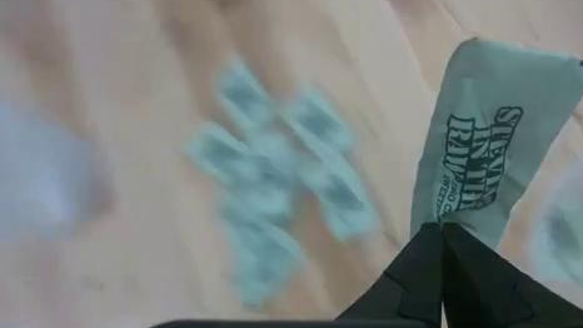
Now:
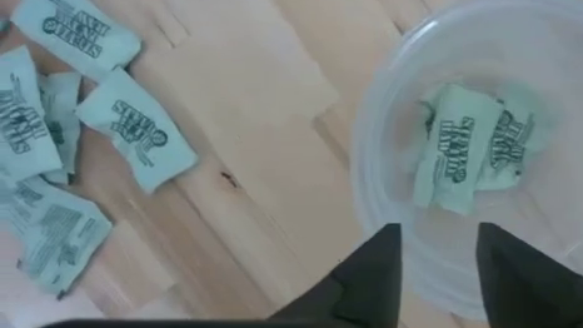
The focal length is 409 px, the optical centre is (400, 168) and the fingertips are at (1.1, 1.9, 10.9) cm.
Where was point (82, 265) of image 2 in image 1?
[273, 289]
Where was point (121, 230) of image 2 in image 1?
[310, 269]
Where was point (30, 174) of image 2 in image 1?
[262, 212]
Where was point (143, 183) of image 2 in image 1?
[337, 236]
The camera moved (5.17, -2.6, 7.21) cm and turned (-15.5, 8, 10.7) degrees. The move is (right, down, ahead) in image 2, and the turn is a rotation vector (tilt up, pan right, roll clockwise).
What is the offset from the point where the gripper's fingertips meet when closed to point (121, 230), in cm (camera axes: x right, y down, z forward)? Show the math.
In image 1: (310, 269)
Lens distortion: small
With the camera's turn undone = (310, 269) rotated by (15.5, -8, -10.7) degrees = (263, 179)
Disparity in x = 263 - 121 = 142 px
Pixels from centre = 263 - 400 = -137 px
Depth = (focal length * move right - pixels from centre * move ahead) / disparity = (409 * 5.17 - (-137) * 7.21) / 142 = (2114.53 - (-987.77)) / 142 = 3102.3 / 142 = 21.8 cm
Right of the camera ~ -15.1 cm
Down from the camera ~ 3.4 cm
Offset = (right, down, depth) - fingertips = (-15.1, 3.4, 21.8) - (1.1, 1.9, 10.9) = (-16.2, 1.5, 10.9) cm
Between the fingers? no
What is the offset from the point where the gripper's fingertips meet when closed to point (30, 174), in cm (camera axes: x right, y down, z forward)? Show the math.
In image 1: (262, 212)
Lens distortion: small
With the camera's turn undone = (262, 212) rotated by (15.5, -8, -10.7) degrees = (196, 133)
Disparity in x = 196 - 30 = 166 px
Pixels from centre = 196 - 400 = -204 px
Depth = (focal length * move right - pixels from centre * move ahead) / disparity = (409 * 5.17 - (-204) * 7.21) / 166 = (2114.53 - (-1470.84)) / 166 = 3585.37 / 166 = 21.6 cm
Right of the camera ~ -19.8 cm
Down from the camera ~ 0.3 cm
Offset = (right, down, depth) - fingertips = (-19.8, 0.3, 21.6) - (1.1, 1.9, 10.9) = (-20.9, -1.6, 10.7) cm
Between the fingers? no
